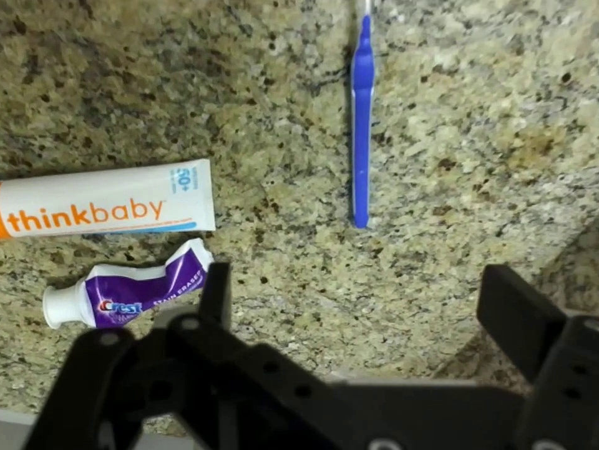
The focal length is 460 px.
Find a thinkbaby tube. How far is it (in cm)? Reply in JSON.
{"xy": [80, 202], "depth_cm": 27.1}
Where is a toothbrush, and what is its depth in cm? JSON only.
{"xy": [362, 125], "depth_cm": 26.1}
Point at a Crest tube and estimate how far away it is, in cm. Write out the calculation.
Pixel: (138, 290)
Endpoints: (122, 266), (136, 317)
Size in pixels = sqrt((136 - 122)**2 + (317 - 266)**2) = 53 px
Actual size ~ 3.8 cm
Depth = focal length * actual size / size in pixels = 460 * 3.8 / 53 = 33.0 cm
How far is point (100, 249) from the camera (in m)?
0.33
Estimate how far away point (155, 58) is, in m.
0.24
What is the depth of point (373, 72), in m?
0.24
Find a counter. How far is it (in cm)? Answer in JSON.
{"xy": [279, 112], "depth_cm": 26.5}
